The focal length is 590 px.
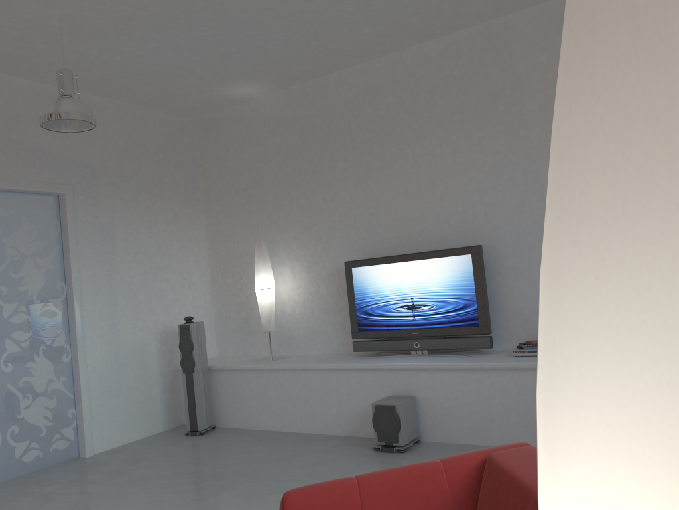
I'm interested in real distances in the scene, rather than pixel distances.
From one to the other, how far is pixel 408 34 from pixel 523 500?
4417 millimetres

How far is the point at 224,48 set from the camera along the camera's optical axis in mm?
5122

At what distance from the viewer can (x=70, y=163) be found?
18.5 ft

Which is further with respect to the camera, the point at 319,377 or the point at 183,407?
the point at 183,407

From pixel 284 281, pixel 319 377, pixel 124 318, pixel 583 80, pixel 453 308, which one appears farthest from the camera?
pixel 284 281

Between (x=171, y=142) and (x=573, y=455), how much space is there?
687 cm

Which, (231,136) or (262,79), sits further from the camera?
(231,136)

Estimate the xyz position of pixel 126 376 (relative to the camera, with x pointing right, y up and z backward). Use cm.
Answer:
(-214, -122, -590)

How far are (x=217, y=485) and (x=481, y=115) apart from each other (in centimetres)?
371

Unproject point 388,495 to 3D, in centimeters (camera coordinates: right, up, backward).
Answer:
(17, -82, -200)

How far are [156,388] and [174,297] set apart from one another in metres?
1.00

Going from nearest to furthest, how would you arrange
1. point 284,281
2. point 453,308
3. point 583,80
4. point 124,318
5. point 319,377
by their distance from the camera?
1. point 583,80
2. point 453,308
3. point 319,377
4. point 124,318
5. point 284,281

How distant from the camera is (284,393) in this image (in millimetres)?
5654

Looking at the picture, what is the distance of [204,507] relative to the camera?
385 centimetres

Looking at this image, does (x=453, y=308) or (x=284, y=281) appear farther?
(x=284, y=281)

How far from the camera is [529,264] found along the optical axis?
16.3ft

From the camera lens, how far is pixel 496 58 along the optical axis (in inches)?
200

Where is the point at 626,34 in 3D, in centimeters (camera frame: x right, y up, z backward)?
(14, 11, -28)

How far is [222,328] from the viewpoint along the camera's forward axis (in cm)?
691

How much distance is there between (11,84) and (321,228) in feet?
10.3

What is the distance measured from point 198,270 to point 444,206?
3.07 metres

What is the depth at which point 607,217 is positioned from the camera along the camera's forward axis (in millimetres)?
299

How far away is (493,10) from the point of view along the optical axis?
194 inches
